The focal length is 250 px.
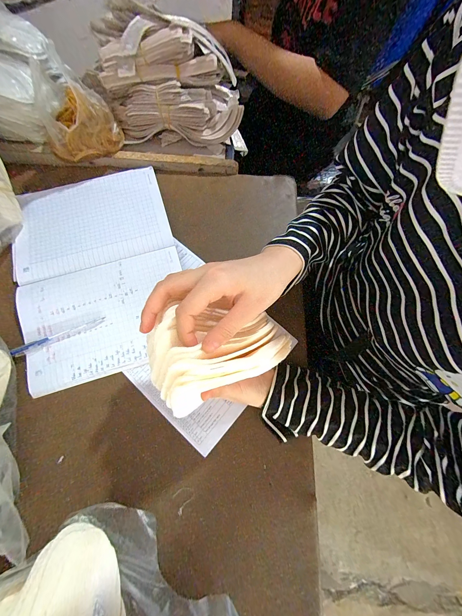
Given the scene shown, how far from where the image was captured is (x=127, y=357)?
1.174 ft

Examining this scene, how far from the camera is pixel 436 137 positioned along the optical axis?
21.3cm

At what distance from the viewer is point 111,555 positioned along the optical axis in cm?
24.8

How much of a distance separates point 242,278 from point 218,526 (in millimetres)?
315

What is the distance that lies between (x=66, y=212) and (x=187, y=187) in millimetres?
217

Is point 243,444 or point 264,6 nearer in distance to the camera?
point 243,444

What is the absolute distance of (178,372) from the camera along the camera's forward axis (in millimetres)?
219

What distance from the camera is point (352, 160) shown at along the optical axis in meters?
0.324

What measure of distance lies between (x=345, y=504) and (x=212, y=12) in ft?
5.235

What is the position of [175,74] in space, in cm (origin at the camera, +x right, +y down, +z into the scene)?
(-9.6, -40.3, 40.7)

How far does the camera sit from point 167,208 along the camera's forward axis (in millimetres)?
452

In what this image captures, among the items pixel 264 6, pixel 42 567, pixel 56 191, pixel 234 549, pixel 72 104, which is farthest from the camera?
pixel 264 6

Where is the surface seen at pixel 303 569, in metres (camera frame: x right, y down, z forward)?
(0.086, 0.312, 0.307)

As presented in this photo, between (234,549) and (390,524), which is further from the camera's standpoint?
(390,524)

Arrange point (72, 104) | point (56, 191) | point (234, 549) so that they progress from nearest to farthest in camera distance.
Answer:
1. point (234, 549)
2. point (72, 104)
3. point (56, 191)

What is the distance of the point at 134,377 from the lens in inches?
13.96

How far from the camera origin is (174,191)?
454 mm

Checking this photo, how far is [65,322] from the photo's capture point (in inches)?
14.23

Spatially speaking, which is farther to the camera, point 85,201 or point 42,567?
point 85,201

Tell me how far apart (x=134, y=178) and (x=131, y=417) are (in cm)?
40.3

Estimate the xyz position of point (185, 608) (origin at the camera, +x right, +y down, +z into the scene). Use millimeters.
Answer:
(-51, 333, 282)

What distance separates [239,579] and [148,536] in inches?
4.68

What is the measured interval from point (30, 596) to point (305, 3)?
103.9cm
